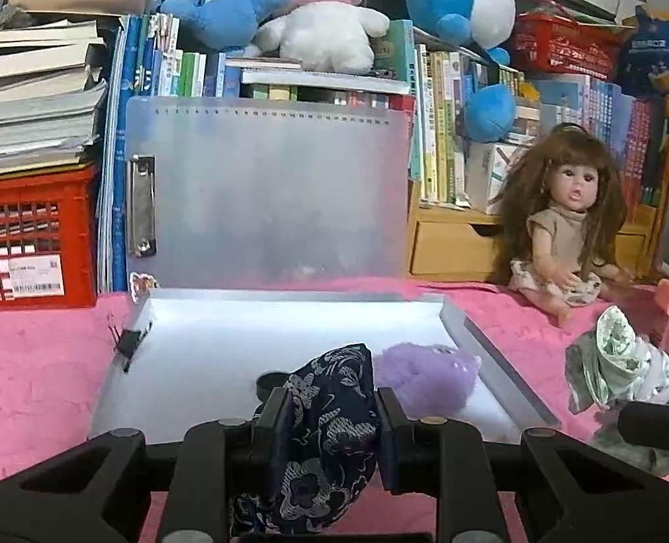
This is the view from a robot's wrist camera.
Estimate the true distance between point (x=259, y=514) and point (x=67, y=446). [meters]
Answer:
The distance of point (x=259, y=514) from point (x=67, y=446) is about 0.225 m.
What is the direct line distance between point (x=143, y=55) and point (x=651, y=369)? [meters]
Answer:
In the real scene, point (x=143, y=55) and point (x=651, y=369) are separated by 0.495 m, point to point.
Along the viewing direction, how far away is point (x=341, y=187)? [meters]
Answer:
From the lens, point (x=341, y=187) is about 0.561 m away.
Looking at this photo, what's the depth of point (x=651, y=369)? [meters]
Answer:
Relative to the camera, point (x=651, y=369) sits at a depth of 0.191 m.
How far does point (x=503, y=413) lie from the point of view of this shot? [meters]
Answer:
Point (x=503, y=413) is at a depth of 0.368 m.
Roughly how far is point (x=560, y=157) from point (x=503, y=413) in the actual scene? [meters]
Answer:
The straight-line distance between point (x=560, y=157) and point (x=503, y=413) is 0.374 m.
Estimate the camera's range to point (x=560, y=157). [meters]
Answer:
Measured from the camera, point (x=560, y=157) is 0.584 m away.
